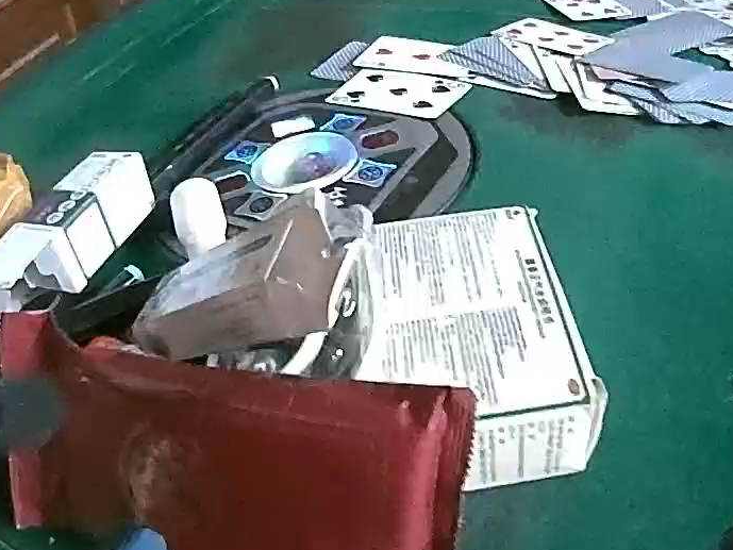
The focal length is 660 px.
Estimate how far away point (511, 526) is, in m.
0.218
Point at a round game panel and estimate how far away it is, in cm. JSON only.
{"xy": [312, 154], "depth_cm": 38.4}
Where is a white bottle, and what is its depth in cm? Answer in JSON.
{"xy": [200, 213], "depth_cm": 29.5}
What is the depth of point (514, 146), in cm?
37.6
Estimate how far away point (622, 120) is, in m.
0.391
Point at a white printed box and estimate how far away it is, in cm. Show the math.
Pixel: (493, 314)
Edge pixels: (352, 370), (578, 333)
Size in pixels = sqrt((578 - 352)**2 + (370 - 333)**2) = 229 px
True size ~ 7.6 cm
Distance = focal length * true size / size in pixels = 660 * 7.6 / 229 = 21.9 cm
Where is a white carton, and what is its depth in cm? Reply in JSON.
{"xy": [67, 229], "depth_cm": 27.9}
